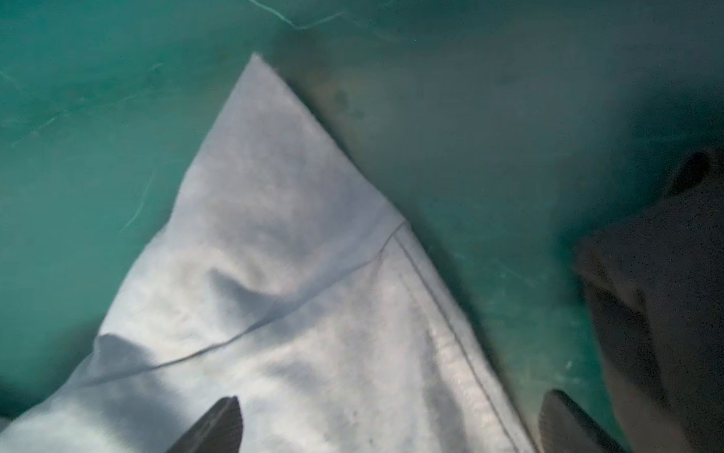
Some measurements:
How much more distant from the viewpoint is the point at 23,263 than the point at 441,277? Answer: ~1.5 inches
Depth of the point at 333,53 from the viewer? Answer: ~5.0 inches
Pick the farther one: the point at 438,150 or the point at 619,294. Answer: the point at 438,150
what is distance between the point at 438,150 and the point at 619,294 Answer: ~2.7 inches
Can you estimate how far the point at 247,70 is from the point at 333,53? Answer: ~1.3 inches
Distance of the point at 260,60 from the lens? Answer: ~5.2 inches
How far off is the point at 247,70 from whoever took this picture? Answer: ~5.2 inches
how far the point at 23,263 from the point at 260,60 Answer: ~5.5 inches
